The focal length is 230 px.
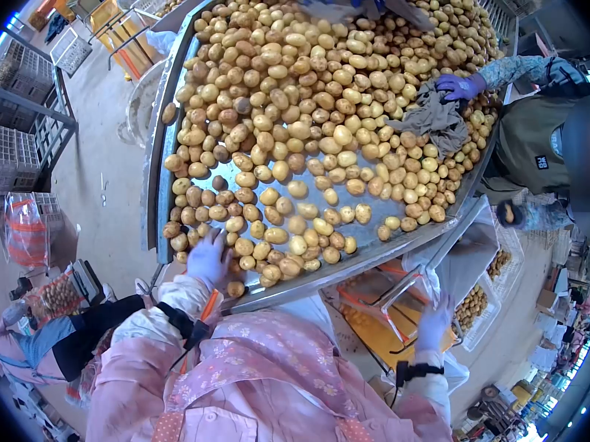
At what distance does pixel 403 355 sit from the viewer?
68.0cm

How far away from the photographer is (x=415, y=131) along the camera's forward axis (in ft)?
1.665

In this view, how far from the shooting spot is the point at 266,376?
0.640 feet

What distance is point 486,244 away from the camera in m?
0.753

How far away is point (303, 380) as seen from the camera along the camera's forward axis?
0.232 m

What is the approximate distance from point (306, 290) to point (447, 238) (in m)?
0.572

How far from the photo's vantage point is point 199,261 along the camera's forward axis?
452mm

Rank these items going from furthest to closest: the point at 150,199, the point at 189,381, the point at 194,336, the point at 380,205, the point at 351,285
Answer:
the point at 351,285
the point at 380,205
the point at 150,199
the point at 194,336
the point at 189,381

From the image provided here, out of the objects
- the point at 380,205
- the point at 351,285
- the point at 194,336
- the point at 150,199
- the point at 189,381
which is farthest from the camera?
the point at 351,285

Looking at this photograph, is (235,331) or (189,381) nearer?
(189,381)

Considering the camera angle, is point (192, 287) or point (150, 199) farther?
point (150, 199)

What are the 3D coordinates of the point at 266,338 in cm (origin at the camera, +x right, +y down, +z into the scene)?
(-4.7, 19.0, 33.1)

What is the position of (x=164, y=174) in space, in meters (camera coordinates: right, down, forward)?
(-0.324, -0.115, 0.487)

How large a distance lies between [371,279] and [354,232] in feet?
2.972

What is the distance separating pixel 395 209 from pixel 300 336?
408 mm

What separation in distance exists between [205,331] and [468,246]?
110.8 cm

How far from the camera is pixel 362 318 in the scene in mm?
1287

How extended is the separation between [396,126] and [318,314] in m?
0.526

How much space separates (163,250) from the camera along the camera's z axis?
0.513m

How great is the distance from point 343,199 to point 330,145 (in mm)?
142

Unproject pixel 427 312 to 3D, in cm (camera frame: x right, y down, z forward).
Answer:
(32.8, 22.7, 46.0)

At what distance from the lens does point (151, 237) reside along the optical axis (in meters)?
0.494

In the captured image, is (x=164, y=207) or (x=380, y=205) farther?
(x=380, y=205)
